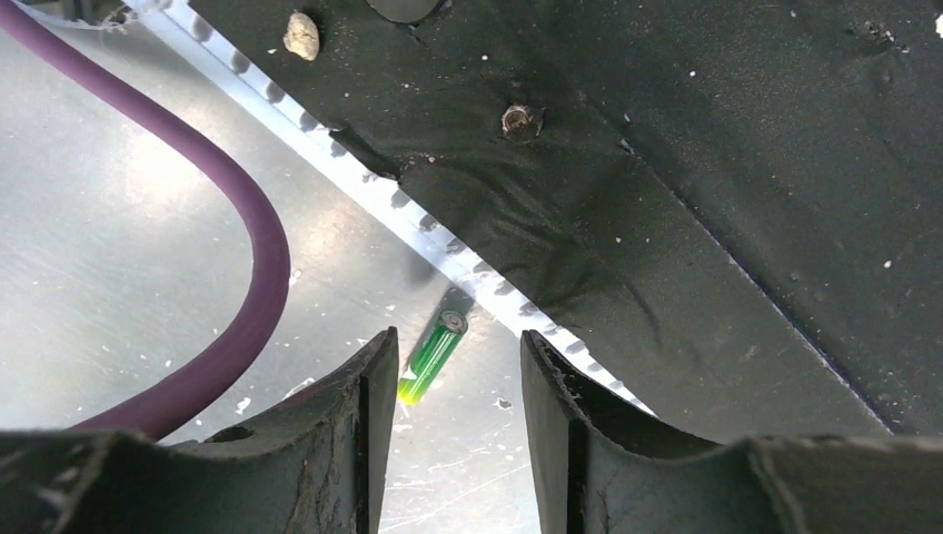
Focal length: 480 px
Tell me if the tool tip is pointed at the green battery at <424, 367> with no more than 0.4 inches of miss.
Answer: Nope.
